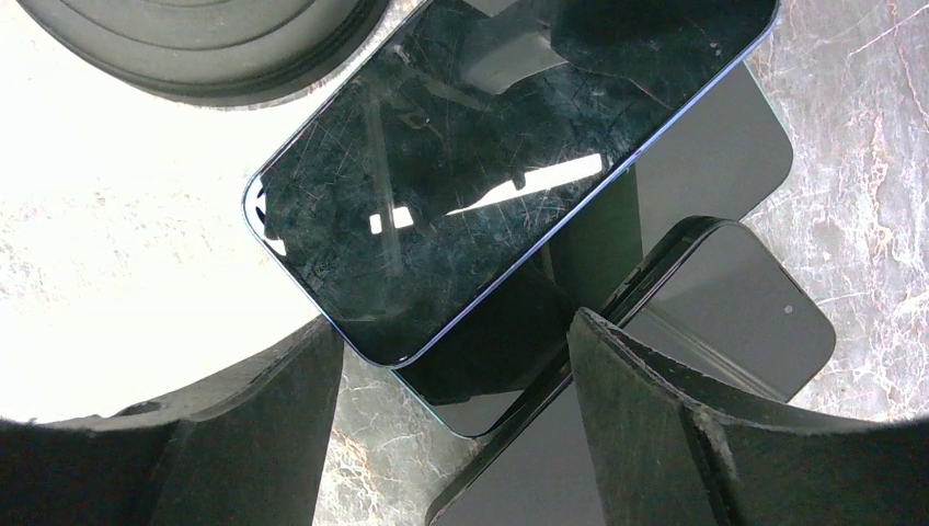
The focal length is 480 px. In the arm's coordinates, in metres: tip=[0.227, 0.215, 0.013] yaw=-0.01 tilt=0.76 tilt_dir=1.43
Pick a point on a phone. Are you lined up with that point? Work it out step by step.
Phone: at (507, 103)
Spot straight below the gripper: (457, 317)
Error right in the picture ≈ 0.011 m
Error up in the picture ≈ 0.061 m
Picture right, in the arm's axes = (cos(yaw), sin(yaw)) = (cos(-0.01), sin(-0.01)) = (1.000, -0.010)
Picture up, in the arm's axes = (-sin(yaw), cos(yaw)) = (0.010, 1.000)
Move = error right · picture right + error up · picture up = 0.011 · (1.000, -0.010) + 0.061 · (0.010, 1.000) = (0.012, 0.061) m
Target = tip + move = (0.227, 0.215) + (0.012, 0.061) = (0.239, 0.276) m
Distance to move = √(0.012² + 0.061²) = 0.062 m
Lined up (within 0.02 m)? 0.062 ≥ 0.02, so no
